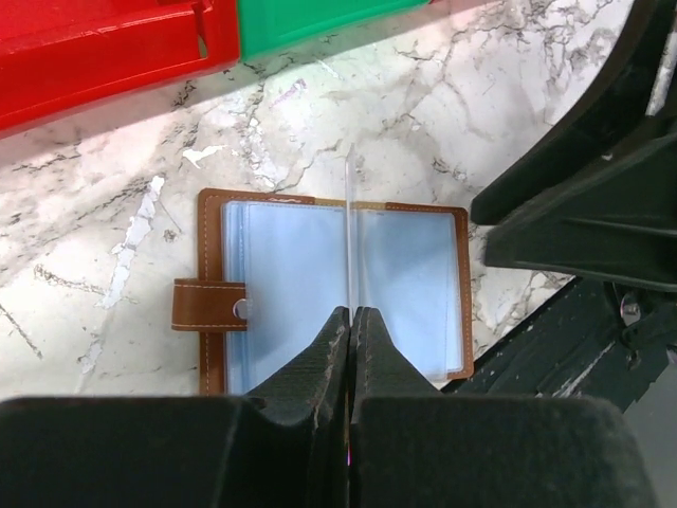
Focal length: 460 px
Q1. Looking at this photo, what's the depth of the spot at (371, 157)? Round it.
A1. Around 10 inches

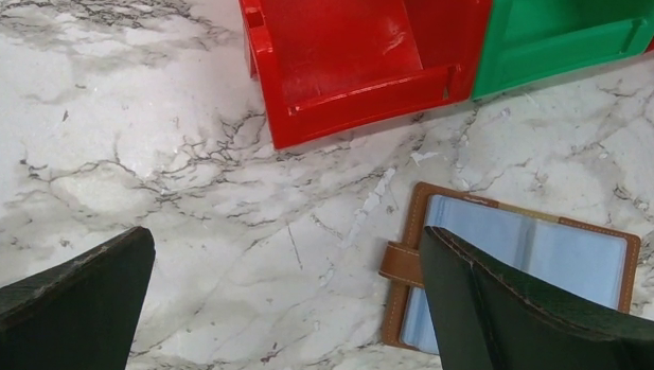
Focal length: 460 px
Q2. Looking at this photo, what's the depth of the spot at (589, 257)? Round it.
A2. Around 12 inches

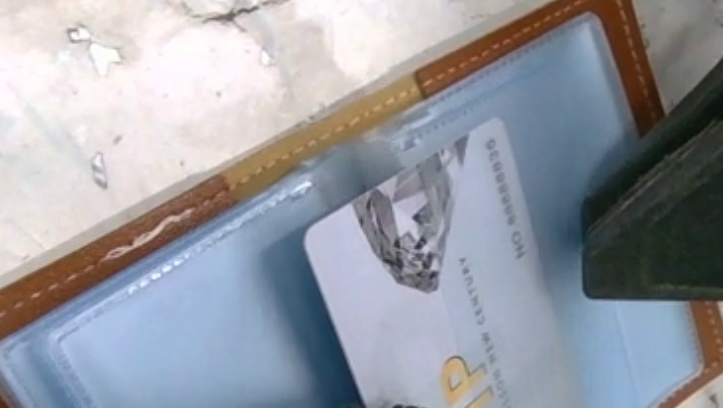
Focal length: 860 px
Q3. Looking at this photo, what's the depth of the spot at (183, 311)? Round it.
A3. Around 6 inches

